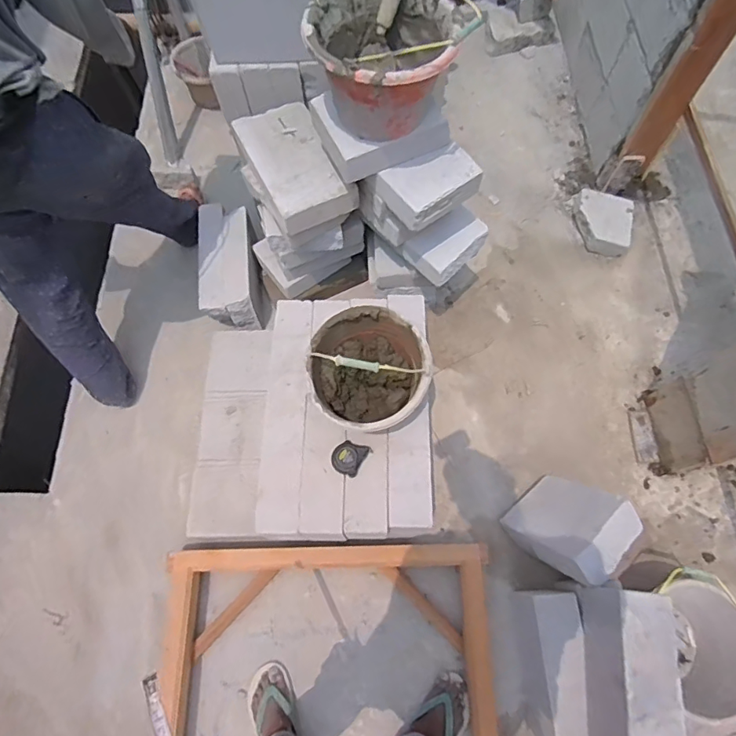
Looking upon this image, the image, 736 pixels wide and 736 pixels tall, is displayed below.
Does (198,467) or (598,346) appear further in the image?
(598,346)

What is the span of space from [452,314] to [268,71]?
829mm

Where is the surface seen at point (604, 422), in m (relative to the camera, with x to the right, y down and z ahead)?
(0.702, 0.162, 1.481)

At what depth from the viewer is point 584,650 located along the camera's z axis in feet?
3.347

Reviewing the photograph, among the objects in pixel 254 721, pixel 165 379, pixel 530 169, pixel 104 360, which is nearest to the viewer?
pixel 254 721

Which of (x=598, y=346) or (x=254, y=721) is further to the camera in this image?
(x=598, y=346)

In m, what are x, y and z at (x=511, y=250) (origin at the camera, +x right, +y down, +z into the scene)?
(0.464, -0.380, 1.615)

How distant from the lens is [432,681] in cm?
124.1

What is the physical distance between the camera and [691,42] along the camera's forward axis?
1.224 meters

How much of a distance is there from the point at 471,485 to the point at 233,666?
76.4 cm

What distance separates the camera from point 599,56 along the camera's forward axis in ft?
5.450

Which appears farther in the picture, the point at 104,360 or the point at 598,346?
the point at 598,346

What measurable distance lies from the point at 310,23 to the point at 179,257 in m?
0.873

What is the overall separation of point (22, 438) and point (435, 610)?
1.227 metres

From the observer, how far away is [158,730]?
59.6 centimetres

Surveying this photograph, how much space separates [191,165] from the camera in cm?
174.7

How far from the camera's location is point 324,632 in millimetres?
1276

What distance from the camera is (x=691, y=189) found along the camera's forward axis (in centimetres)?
166.4

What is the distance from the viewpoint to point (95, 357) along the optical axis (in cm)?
130.9

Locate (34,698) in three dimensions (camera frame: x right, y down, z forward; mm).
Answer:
(-812, 806, 1217)

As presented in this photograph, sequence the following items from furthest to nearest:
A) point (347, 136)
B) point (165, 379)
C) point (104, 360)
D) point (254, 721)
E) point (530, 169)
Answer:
point (530, 169) > point (165, 379) > point (104, 360) > point (254, 721) > point (347, 136)

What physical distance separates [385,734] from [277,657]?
31.1 cm

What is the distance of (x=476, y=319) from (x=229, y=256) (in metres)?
0.772
